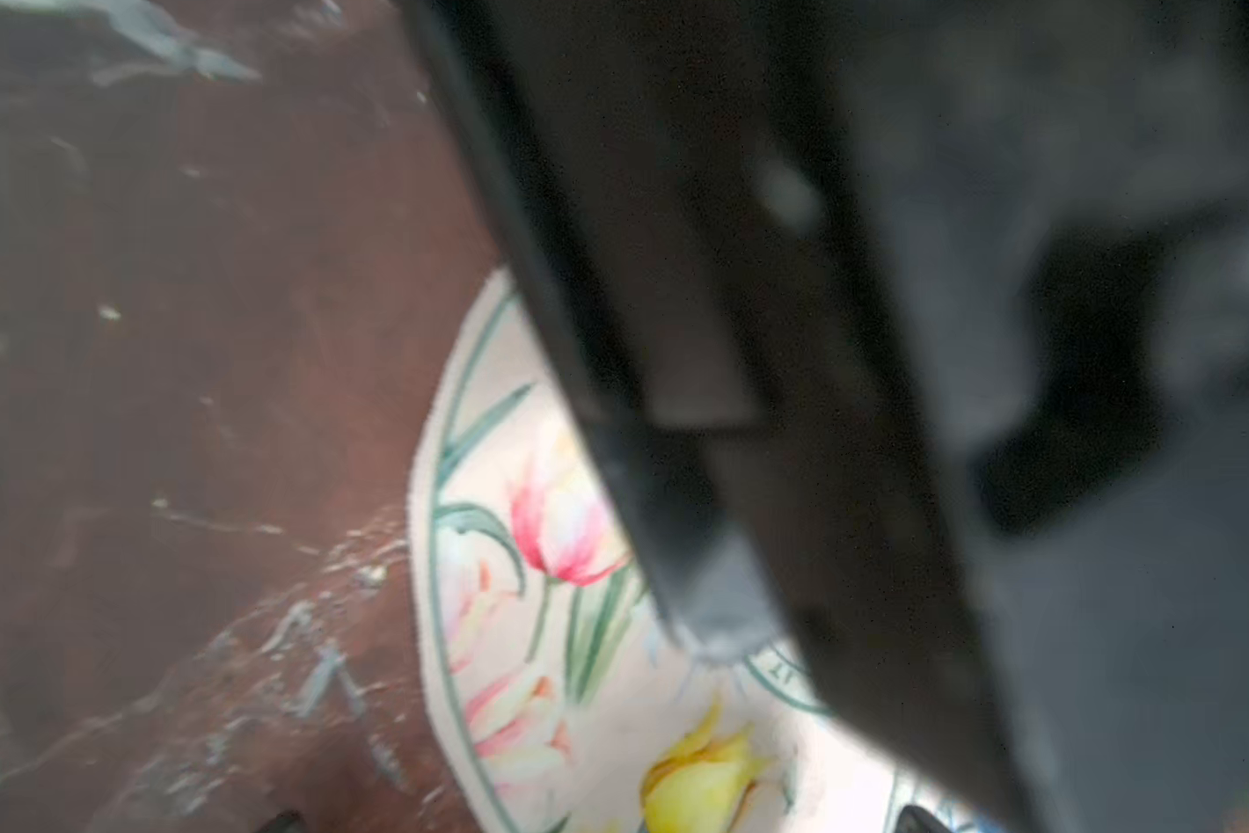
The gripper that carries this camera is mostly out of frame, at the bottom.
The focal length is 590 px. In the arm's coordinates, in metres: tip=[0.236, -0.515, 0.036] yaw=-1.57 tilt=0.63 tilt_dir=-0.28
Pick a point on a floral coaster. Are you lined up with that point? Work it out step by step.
Floral coaster: pixel (679, 802)
Where the gripper would land if it went straight down: (580, 794)
Gap right in the picture: about 0.019 m
Gap up in the picture: about -0.003 m
Picture right, in the arm's axes = (cos(yaw), sin(yaw)) = (cos(-1.57), sin(-1.57)) = (0.001, -1.000)
Picture up, in the arm's axes = (-sin(yaw), cos(yaw)) = (1.000, 0.001)
Move = gap right * picture right + gap up * picture up = 0.019 * (0.001, -1.000) + (-0.003) * (1.000, 0.001) = (-0.003, -0.019) m
Target = tip + move = (0.236, -0.515) + (-0.003, -0.019) = (0.233, -0.534) m
Length of the move = sqrt((-0.003)^2 + (-0.019)^2) = 0.019 m
Lined up (within 0.02 m)? 0.019 < 0.02, so yes
